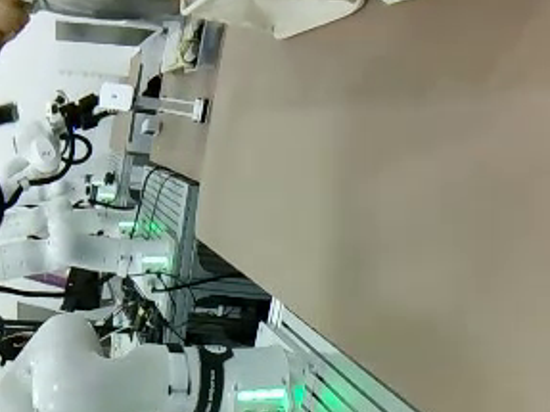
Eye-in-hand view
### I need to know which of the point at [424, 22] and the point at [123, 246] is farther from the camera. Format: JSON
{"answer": "point at [123, 246]"}

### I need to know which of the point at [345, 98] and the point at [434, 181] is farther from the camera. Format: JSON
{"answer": "point at [345, 98]"}

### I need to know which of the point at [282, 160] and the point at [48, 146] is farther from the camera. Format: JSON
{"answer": "point at [48, 146]"}

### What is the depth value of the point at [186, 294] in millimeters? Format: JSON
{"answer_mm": 2099}

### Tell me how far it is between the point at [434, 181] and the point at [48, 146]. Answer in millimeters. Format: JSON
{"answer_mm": 1771}

